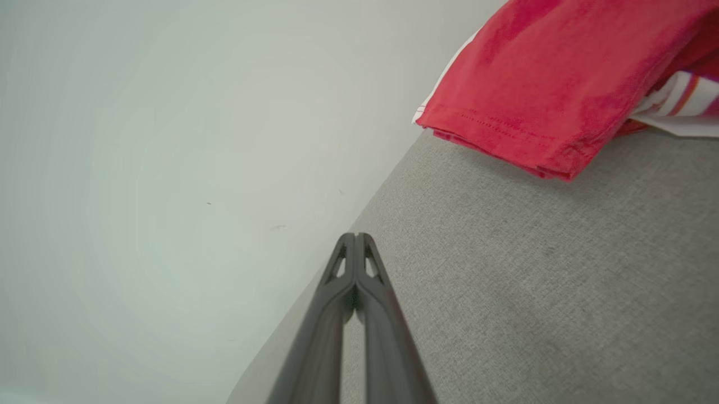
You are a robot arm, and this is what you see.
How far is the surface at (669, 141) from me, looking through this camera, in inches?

5.5 inches

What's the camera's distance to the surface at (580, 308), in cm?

14.1 centimeters

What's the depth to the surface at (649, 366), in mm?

110 millimeters

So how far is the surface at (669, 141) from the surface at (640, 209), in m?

0.042 meters

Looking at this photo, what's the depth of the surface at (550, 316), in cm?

15.0 centimeters

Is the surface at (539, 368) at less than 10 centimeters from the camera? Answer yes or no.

no

